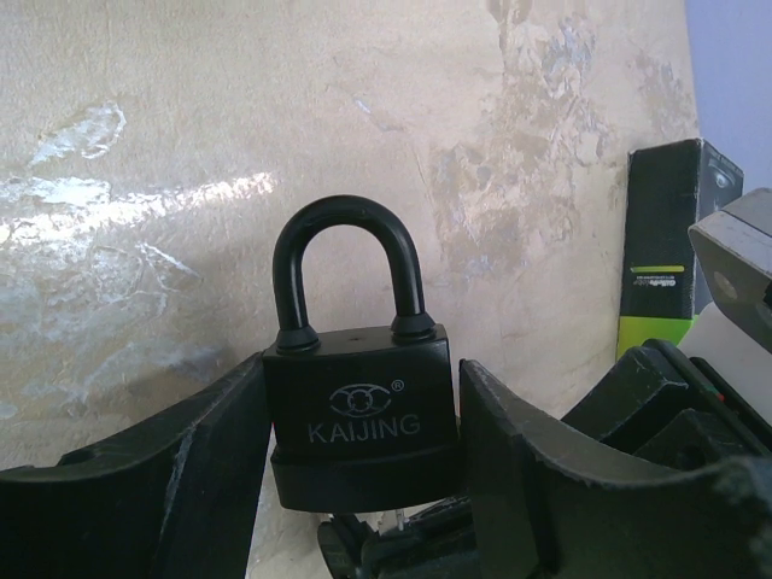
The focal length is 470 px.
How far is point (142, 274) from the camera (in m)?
0.168
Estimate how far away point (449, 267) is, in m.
0.262
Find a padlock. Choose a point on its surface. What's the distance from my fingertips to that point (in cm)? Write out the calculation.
Where the fingertips would meet: at (367, 371), depth: about 14.8 cm
Padlock: at (363, 410), depth: about 12.6 cm
Forward = object depth - fingertip depth = 12.6 - 14.8 = -2.2 cm
Right of the fingertips: about 0.0 cm
Down from the fingertips: about 0.7 cm
Straight-line distance = sqrt(forward^2 + right^2 + down^2) = sqrt((-2.2)^2 + 0.0^2 + 0.7^2) = 2.3 cm
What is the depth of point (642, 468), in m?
0.069
